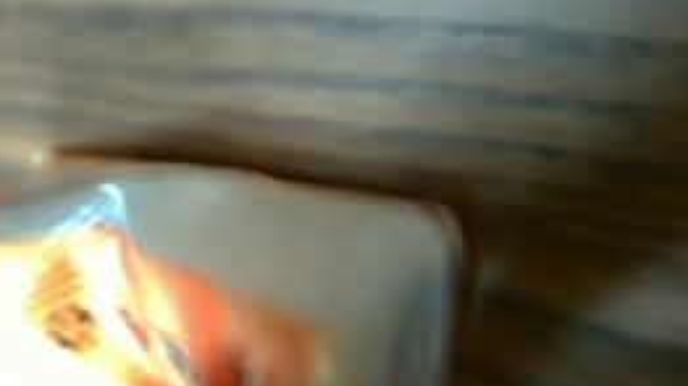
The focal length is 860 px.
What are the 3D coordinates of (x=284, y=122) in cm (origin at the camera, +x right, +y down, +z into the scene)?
(-0.6, -0.7, 8.8)

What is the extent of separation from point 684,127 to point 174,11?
0.050 meters

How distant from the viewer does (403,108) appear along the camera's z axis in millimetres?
83

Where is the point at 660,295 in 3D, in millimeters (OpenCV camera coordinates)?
(30, 10, 84)

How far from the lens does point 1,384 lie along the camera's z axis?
10.0 cm

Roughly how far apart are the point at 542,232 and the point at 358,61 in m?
0.025

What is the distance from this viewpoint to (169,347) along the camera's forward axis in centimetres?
8.7

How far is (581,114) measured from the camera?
0.078 m

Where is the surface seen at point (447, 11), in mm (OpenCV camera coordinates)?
(9, -16, 77)

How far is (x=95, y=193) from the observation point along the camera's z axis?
0.093 metres

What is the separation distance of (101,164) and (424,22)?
0.138 ft

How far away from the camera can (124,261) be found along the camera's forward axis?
0.288ft

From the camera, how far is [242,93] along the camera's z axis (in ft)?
0.290

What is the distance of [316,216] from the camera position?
0.290 feet

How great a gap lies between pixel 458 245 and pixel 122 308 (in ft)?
0.116

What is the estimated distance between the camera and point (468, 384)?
0.097 m
